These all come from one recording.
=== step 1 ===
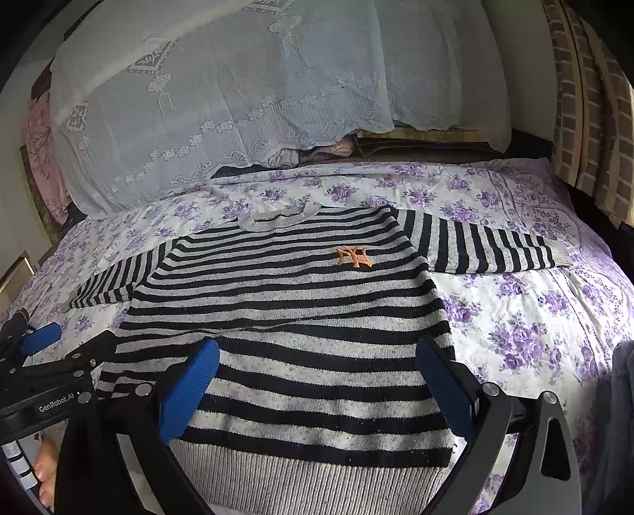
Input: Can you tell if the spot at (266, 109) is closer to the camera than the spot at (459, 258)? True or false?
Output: false
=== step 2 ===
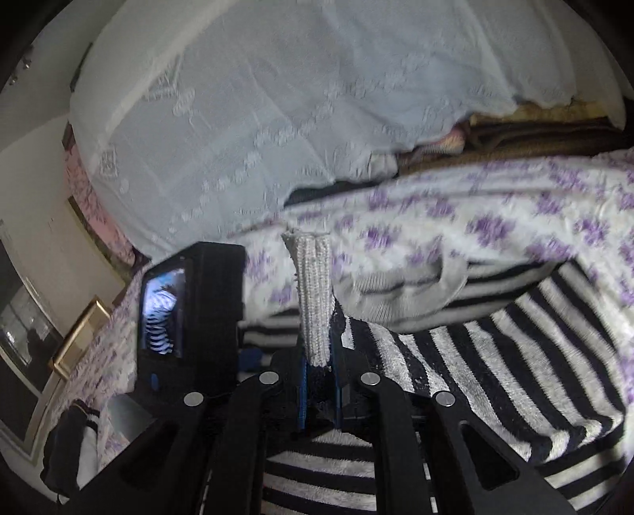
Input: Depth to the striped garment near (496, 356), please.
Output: about 149 mm
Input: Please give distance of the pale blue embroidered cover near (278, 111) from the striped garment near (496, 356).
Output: about 597 mm
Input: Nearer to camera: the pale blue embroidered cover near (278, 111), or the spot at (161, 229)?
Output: the pale blue embroidered cover near (278, 111)
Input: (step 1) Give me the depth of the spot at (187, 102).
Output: about 567 mm
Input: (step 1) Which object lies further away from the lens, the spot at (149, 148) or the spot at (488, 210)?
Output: the spot at (149, 148)
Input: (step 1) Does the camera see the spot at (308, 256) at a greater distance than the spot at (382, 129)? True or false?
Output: false
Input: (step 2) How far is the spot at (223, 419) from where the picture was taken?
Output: about 65 mm
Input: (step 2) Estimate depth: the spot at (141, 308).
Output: about 127 mm
